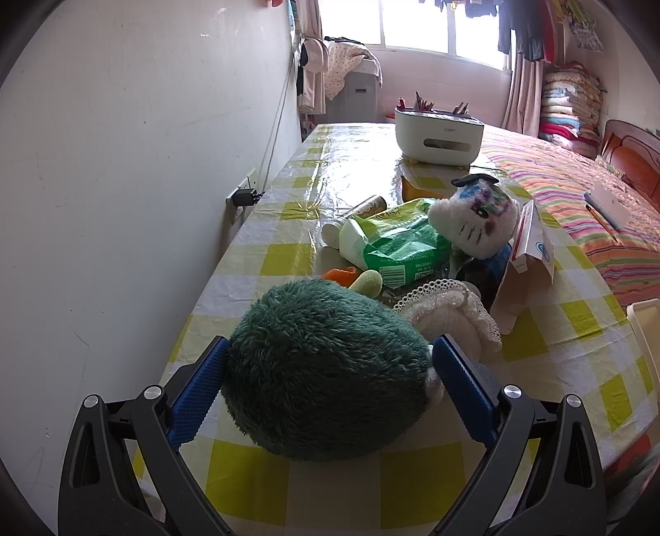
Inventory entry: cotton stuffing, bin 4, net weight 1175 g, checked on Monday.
**I need to know: is the green plush toy at pixel [322, 371] nearer the camera than the spot at pixel [479, 272] is?**
yes

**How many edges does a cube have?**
Twelve edges

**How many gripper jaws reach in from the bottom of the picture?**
Two jaws

**What's the distance to the socket at pixel [251, 180] from the camera position, in cm? Number only.**
83.9

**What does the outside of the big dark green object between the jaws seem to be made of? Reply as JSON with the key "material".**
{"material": "plush faux fur"}

**If I'm looking through this camera, how far away is the white plush cat at pixel [474, 219], in cm? Number only.**
18.4

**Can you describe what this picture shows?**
A gripper is closing around a fuzzy dark green object on a table with a yellow checked cover, with other items behind it and a striped bed to the right.

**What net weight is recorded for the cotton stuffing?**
The recorded net weight is 1175 g.

**Distance between the crumpled green packet at pixel [396, 243] and the spot at pixel [479, 272] please
I need it in cm. Number only.**
8.1

